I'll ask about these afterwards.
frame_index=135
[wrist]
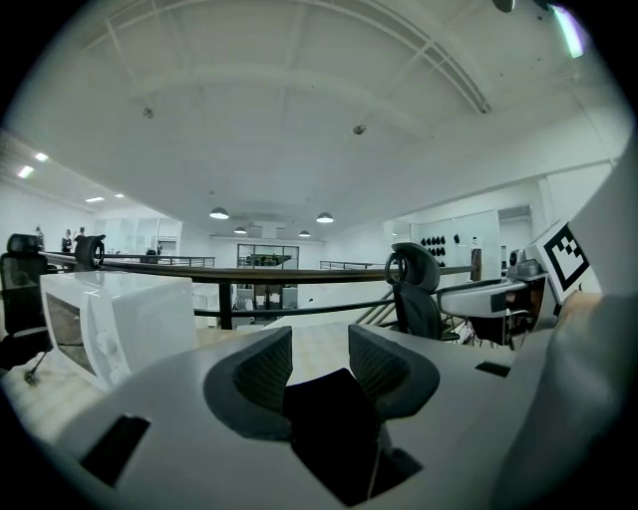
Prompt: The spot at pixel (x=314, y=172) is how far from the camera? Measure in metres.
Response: roughly 3.57 m

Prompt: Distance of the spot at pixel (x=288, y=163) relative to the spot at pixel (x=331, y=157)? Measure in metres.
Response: roughly 1.02 m

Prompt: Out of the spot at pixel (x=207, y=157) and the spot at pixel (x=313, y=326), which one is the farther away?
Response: the spot at pixel (x=207, y=157)

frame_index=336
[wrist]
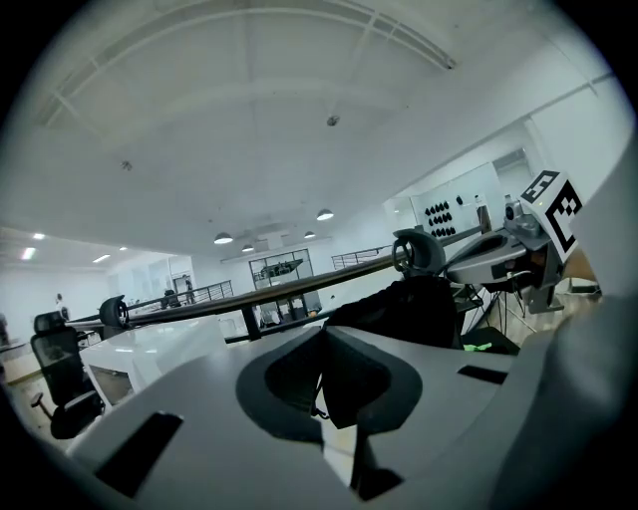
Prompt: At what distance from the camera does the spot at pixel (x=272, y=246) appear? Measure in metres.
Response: roughly 6.06 m

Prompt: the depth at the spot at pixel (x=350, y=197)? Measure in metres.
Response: roughly 4.94 m

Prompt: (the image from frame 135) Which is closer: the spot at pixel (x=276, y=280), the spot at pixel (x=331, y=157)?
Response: the spot at pixel (x=276, y=280)

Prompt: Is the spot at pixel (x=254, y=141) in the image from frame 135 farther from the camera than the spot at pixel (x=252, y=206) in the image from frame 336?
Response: no

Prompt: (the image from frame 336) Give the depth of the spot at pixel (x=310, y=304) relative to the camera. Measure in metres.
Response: roughly 7.20 m

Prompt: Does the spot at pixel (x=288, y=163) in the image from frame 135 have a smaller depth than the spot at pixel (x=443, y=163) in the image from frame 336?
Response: no

